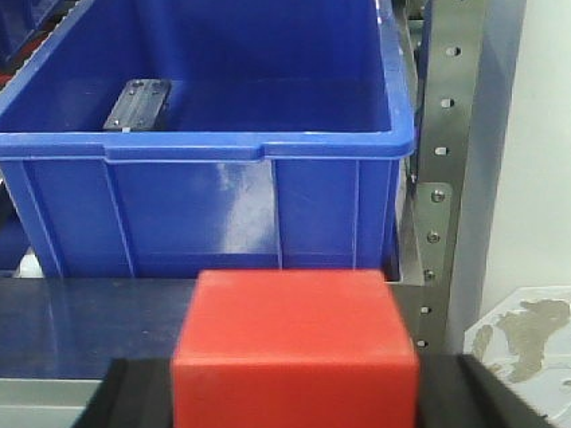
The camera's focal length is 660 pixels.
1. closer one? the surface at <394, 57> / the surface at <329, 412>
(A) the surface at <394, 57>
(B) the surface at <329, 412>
B
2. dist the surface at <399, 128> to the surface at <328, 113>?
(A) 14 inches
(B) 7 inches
A
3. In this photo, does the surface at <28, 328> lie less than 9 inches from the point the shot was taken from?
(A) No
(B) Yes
A
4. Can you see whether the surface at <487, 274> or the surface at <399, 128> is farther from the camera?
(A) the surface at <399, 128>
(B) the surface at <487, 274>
B
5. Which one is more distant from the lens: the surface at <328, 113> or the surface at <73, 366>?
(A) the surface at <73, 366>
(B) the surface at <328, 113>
B
